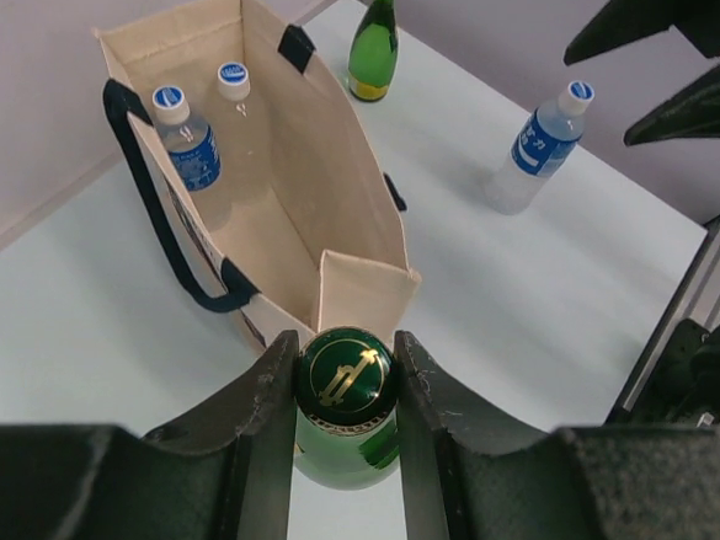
The z-distance from the camera to the point at column 218, row 197 is fifty-eight centimetres.
The point at column 81, row 65 appears at a camera distance of fifty-four centimetres.
In this photo, of the point at column 324, row 293 and the point at column 73, row 46, the one closer to the camera is the point at column 324, row 293.
The 3D distance between the point at column 81, row 65 and the point at column 168, row 256 comes to twenty-six centimetres.
Of the point at column 230, row 284 and the point at column 168, row 256, the one sitting further away is the point at column 168, row 256.
The point at column 335, row 182 has a depth from the camera of forty-seven centimetres.
